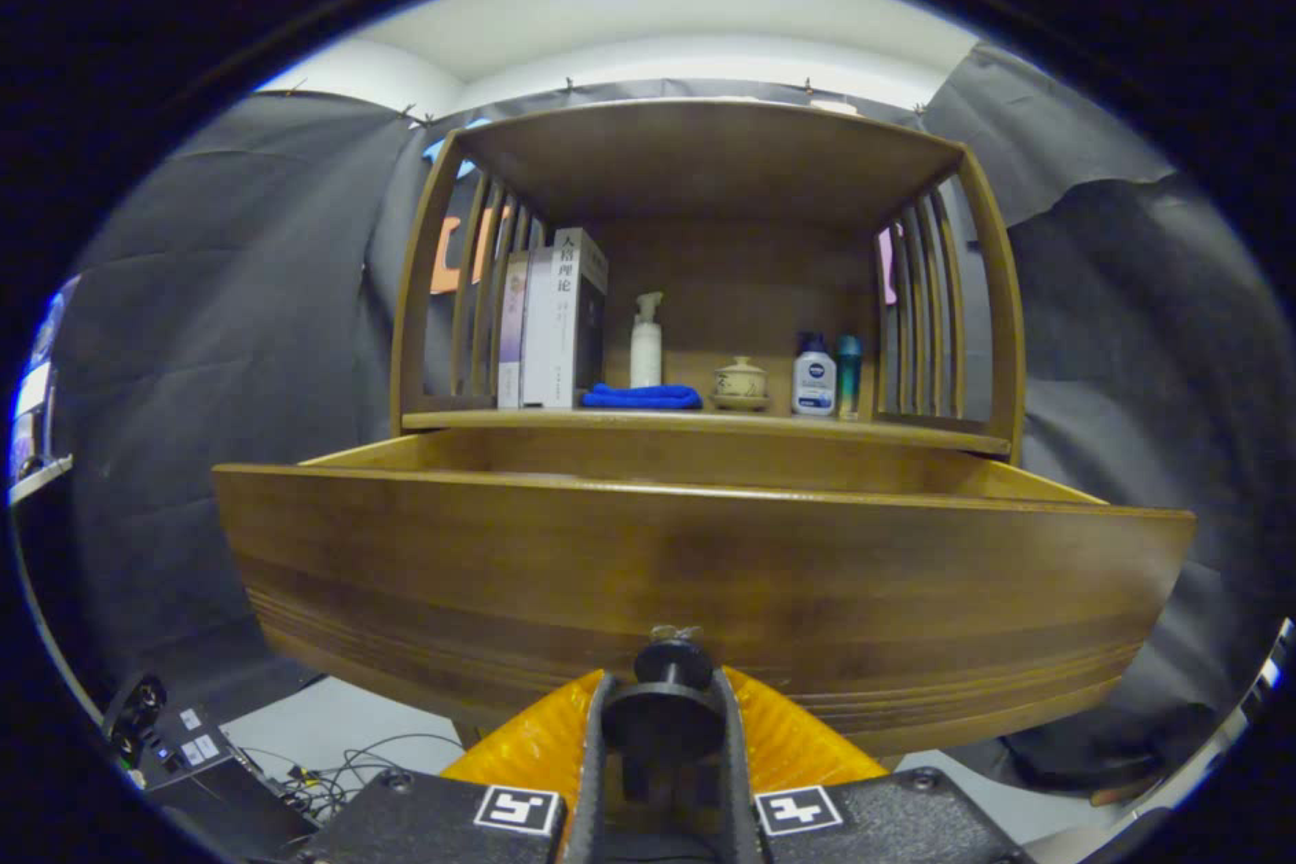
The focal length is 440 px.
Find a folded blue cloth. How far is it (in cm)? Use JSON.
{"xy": [641, 397], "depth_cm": 52.9}
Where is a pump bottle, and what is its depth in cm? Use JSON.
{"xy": [646, 342], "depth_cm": 60.3}
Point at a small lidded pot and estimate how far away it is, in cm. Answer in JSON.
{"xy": [740, 383], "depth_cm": 58.4}
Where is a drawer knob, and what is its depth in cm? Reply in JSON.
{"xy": [671, 668], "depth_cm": 12.1}
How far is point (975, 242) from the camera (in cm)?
72.6
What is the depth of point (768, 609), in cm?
14.3
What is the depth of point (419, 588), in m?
0.147
